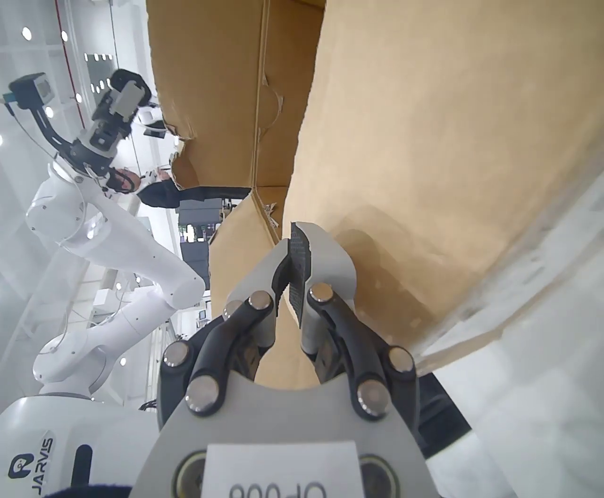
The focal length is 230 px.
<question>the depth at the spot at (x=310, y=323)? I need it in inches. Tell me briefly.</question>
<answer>3.4 inches from the camera.</answer>
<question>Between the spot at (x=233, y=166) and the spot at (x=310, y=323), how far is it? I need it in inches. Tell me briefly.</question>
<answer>Around 11.4 inches.</answer>
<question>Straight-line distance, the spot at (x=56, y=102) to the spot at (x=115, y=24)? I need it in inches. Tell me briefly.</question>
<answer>Around 96.8 inches.</answer>
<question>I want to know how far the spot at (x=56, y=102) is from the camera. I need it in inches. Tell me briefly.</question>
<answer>198.4 inches from the camera.</answer>
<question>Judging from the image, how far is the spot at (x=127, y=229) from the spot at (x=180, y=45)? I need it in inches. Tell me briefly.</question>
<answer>Roughly 12.5 inches.</answer>
